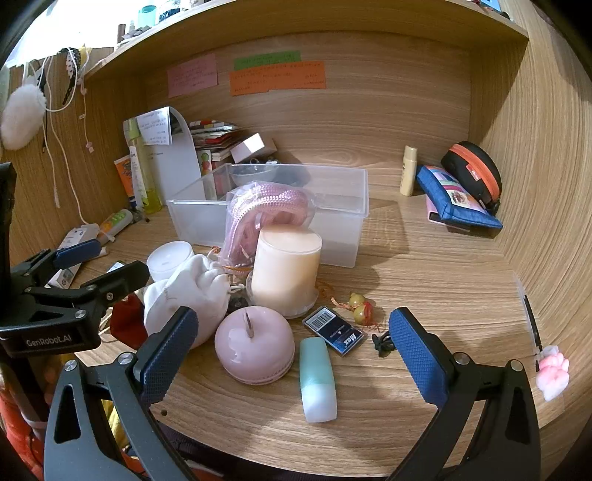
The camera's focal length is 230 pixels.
What's the camera depth reading for the surface at (282, 369)? (in cm) No need to be exact. Leave out the unit.
15
What's the camera depth reading for the surface at (317, 173)? (in cm) No need to be exact. Leave out the unit.
36
What's the camera depth reading for the surface at (133, 194)? (in cm) No need to be exact. Leave out the unit.
44
